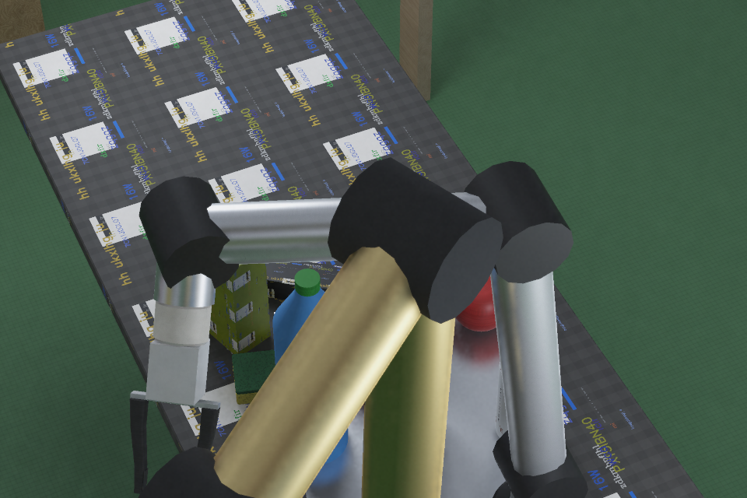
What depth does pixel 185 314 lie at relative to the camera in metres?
1.93

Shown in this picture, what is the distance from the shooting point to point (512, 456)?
218.7cm

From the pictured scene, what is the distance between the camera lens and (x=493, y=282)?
193.1 centimetres

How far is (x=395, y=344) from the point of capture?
1.61m

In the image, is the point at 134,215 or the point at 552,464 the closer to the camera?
the point at 552,464

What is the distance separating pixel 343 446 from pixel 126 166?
0.61 metres

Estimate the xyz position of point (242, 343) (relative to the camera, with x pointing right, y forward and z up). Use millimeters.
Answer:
(-175, 2479, -126)

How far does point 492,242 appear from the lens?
1.64m

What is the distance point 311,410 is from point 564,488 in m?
0.70

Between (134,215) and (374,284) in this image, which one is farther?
(134,215)

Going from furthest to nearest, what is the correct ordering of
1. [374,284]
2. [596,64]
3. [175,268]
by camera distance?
1. [596,64]
2. [175,268]
3. [374,284]

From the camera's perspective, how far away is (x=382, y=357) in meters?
1.60

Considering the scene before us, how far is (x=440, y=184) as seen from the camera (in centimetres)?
271.5

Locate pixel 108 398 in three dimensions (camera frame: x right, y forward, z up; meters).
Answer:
(-0.493, 3.453, -0.277)

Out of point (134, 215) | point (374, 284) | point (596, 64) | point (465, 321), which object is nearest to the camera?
point (374, 284)

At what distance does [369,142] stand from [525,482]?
0.76 metres

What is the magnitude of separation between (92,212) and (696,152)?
1.63 m

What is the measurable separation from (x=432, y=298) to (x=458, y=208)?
81mm

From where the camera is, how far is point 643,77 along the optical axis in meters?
4.05

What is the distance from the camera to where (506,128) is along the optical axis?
3.94 meters

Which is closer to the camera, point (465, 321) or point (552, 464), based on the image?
point (552, 464)

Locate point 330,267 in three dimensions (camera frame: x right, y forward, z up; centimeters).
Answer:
(-5.9, 255.5, -2.5)

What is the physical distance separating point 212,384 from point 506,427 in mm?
398
